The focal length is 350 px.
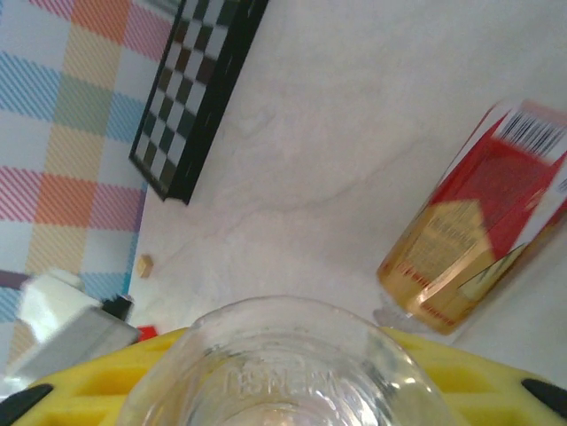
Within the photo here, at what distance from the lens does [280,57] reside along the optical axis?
43.6 centimetres

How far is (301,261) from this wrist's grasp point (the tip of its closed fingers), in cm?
27.9

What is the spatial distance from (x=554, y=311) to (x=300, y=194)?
0.238 metres

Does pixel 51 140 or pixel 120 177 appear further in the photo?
pixel 120 177

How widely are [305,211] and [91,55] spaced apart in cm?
52.0

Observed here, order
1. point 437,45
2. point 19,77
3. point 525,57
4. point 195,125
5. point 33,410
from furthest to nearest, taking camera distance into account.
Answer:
point 19,77, point 195,125, point 437,45, point 525,57, point 33,410

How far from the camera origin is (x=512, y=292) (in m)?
0.235

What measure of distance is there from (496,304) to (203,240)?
37.4 centimetres

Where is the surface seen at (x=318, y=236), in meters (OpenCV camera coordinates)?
(0.040, 0.023, 0.359)

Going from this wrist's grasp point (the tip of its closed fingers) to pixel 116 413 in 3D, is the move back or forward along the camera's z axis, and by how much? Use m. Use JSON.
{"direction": "back", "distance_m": 0.037}

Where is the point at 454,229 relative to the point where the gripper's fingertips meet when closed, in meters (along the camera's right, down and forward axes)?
(0.102, -0.026, 0.112)

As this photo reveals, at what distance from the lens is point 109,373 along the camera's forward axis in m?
0.070

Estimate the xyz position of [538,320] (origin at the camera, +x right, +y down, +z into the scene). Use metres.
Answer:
(0.168, 0.069, 0.223)

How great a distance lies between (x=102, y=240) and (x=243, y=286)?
0.390 meters

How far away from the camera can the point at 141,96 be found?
0.688 m

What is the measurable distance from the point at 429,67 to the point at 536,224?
17.3 centimetres

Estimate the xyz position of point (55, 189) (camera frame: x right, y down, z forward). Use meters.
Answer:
(-0.394, -0.043, 0.608)

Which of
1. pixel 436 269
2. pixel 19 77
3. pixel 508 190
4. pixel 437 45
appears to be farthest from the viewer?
pixel 19 77

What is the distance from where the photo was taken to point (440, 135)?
0.283 metres

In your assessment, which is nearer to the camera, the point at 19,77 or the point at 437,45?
the point at 437,45

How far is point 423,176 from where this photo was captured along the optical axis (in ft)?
0.948

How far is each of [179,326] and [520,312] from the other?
1.438 ft

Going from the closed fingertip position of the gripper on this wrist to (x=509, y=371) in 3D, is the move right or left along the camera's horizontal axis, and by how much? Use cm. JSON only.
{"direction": "right", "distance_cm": 4.3}

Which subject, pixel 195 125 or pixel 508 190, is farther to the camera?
pixel 195 125

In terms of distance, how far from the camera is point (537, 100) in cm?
23.9

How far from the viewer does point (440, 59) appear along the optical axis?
290 mm

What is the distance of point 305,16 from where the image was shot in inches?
16.28
